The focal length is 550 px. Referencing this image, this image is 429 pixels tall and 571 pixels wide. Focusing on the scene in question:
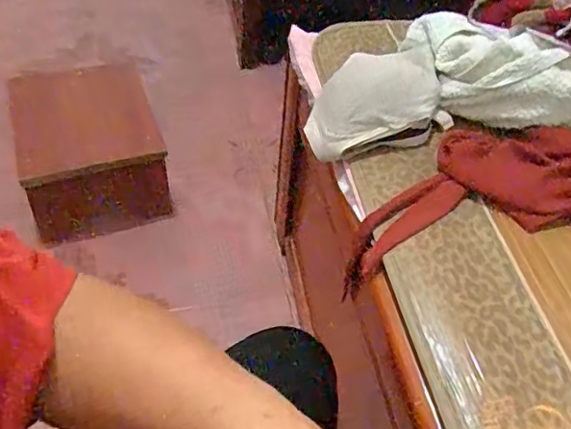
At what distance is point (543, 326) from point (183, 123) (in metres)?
1.044

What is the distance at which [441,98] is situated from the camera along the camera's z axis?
0.672 metres

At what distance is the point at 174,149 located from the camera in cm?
136.2

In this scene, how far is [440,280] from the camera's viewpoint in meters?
0.557

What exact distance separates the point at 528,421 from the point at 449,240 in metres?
0.193

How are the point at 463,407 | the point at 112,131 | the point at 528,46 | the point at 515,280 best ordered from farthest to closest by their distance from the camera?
the point at 112,131, the point at 528,46, the point at 515,280, the point at 463,407

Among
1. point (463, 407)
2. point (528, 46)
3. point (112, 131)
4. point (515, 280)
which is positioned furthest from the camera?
point (112, 131)

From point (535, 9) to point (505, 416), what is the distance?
1.571ft

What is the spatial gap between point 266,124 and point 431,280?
3.041ft

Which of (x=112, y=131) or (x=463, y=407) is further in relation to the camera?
(x=112, y=131)

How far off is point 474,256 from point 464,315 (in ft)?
0.244

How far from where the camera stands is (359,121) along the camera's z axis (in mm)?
648

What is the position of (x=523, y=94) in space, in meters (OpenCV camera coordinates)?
(0.280, -0.141, 0.621)

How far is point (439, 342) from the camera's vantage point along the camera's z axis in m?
0.514

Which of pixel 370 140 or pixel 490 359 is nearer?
pixel 490 359

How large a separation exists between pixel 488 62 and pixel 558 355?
1.086 feet

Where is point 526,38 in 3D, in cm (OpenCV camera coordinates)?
(29.0, -21.1, 63.3)

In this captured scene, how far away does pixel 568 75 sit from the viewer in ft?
2.012

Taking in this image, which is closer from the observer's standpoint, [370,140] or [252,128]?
[370,140]

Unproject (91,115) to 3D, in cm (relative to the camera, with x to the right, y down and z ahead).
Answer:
(-45.0, -23.1, 128.5)

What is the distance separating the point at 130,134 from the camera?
1.287m

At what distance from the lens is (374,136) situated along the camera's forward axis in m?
0.651

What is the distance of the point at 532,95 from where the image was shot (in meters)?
0.619
